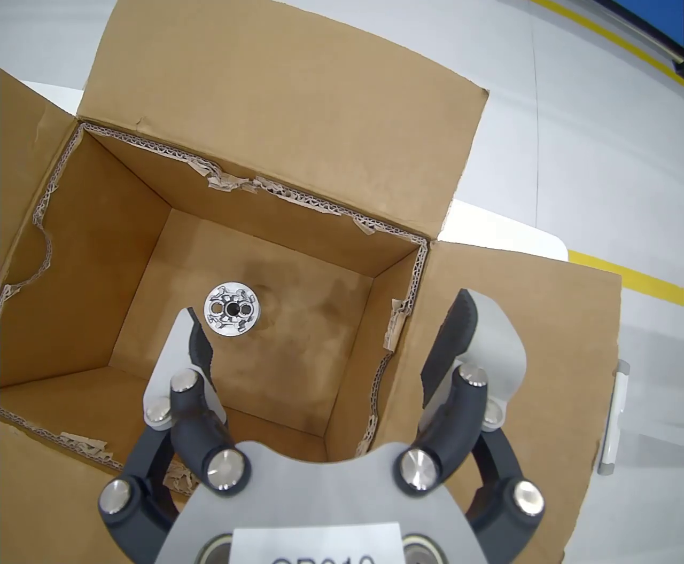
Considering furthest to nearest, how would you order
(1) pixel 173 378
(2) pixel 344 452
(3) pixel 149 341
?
(3) pixel 149 341, (2) pixel 344 452, (1) pixel 173 378

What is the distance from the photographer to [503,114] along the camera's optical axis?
3.783 feet

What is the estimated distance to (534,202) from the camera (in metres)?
1.093

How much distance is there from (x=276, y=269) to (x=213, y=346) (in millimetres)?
122

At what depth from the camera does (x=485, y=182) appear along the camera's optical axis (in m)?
1.079

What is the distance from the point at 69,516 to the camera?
5.91 inches

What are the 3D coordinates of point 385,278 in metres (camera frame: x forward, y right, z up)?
(0.289, 0.059, 0.002)

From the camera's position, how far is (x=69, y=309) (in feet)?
0.794

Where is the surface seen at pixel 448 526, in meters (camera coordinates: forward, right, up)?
(0.050, 0.024, -0.049)

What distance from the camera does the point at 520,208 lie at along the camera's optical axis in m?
1.082

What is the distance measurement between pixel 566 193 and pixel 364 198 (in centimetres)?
144.9

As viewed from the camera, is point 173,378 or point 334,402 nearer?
point 173,378

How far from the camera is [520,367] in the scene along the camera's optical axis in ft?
0.253

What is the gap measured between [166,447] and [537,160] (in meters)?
1.577

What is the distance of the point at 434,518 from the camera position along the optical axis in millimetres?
51

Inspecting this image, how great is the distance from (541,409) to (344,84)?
276 mm

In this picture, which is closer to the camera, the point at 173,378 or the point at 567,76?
the point at 173,378

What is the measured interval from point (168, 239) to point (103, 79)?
0.190 meters

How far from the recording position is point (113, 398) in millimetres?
254

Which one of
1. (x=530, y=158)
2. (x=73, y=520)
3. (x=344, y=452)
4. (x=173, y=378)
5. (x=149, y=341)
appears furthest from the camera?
(x=530, y=158)

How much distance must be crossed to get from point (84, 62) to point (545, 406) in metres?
1.855

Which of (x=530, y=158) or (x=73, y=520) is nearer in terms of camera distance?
(x=73, y=520)

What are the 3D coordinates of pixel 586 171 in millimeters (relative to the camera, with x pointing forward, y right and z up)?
(1154, 1236, 540)
